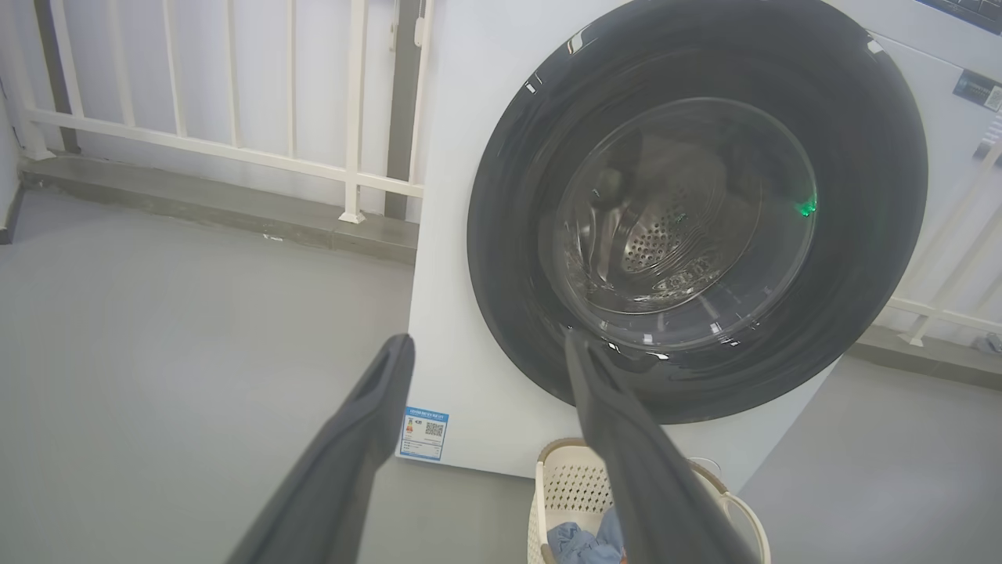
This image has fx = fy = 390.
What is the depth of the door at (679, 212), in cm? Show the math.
Actual size ≈ 47.6 cm
Opposite edges: (468, 212), (923, 212)
Size in pixels = 923 - 468 = 455 px
Depth = focal length * actual size / size in pixels = 390 * 47.6 / 455 = 40.8 cm
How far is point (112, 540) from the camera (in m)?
0.457
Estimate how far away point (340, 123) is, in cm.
125.7
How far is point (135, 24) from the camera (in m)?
1.087
